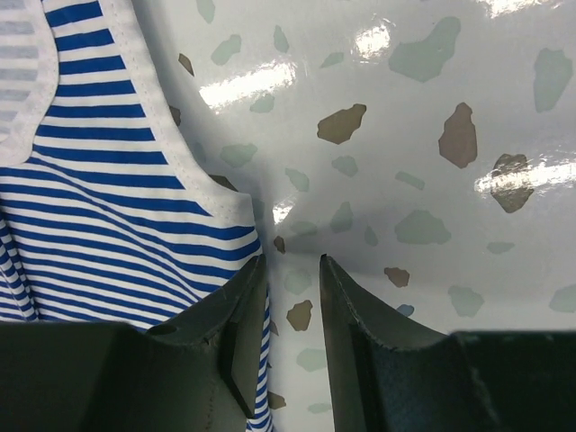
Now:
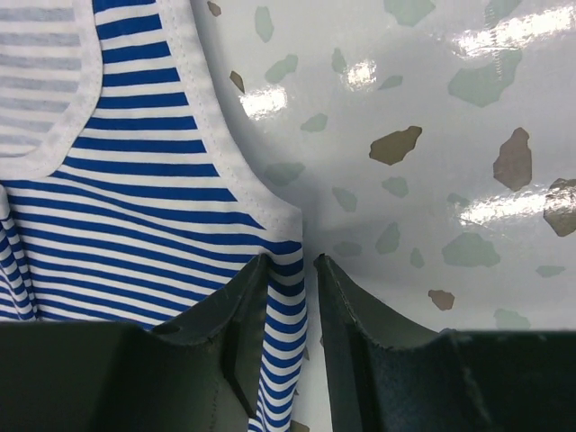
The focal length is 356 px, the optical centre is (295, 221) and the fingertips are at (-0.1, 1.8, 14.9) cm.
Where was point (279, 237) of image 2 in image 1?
[226, 223]
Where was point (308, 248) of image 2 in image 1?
[266, 229]
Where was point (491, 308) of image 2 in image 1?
[446, 285]
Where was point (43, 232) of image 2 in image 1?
[26, 217]
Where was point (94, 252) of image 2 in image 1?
[75, 235]
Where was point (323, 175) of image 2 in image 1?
[275, 155]
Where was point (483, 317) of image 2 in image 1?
[439, 294]
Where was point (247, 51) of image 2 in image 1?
[193, 32]
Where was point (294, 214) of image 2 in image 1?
[240, 200]
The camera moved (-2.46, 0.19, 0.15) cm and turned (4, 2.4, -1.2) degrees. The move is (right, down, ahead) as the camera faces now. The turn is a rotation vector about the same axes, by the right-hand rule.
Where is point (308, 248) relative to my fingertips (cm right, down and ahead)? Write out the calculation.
In image 1: (266, 229)
Lens distortion: small
Corrected for the turn = (266, 229) rotated by (-4, -2.4, 1.2) degrees = (250, 253)
Parallax in x = 250 − 308 = -58 px
Pixels from centre = 250 − 295 = -45 px
Depth = (focal length × move right − pixels from centre × move ahead) ÷ parallax = (356 × (-2.46) − (-45) × 0.15) ÷ (-58) = (-875.76 − (-6.75)) ÷ (-58) = -869.01 ÷ (-58) = 15.0 cm
Right of the camera = (x − centre x) × depth ÷ focal length = (308 − 295) × 15.0 ÷ 356 = 0.5 cm
Down from the camera = (y − centre y) × depth ÷ focal length = (248 − 221) × 15.0 ÷ 356 = 1.1 cm
From the fingertips = (right, down, depth) − fingertips = (0.5, 1.1, 15.0) − (-0.1, 1.8, 14.9) = (0.6, -0.7, 0.1) cm
Is that point where the fingertips would close? maybe
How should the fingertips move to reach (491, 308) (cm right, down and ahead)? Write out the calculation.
In image 1: (446, 285)
Lens distortion: small
Corrected for the turn = (446, 285) rotated by (-4, -2.4, 1.2) degrees = (429, 313)
Parallax in x = 429 − 491 = -62 px
Pixels from centre = 429 − 295 = 134 px
Depth = (focal length × move right − pixels from centre × move ahead) ÷ parallax = (356 × (-2.46) − 134 × 0.15) ÷ (-62) = (-875.76 − 20.1) ÷ (-62) = -895.86 ÷ (-62) = 14.4 cm
Right of the camera = (x − centre x) × depth ÷ focal length = (491 − 295) × 14.4 ÷ 356 = 7.9 cm
Down from the camera = (y − centre y) × depth ÷ focal length = (308 − 221) × 14.4 ÷ 356 = 3.5 cm
From the fingertips = (right, down, depth) − fingertips = (7.9, 3.5, 14.4) − (-0.1, 1.8, 14.9) = (8.0, 1.7, -0.5) cm
Is that point where the fingertips would close? no
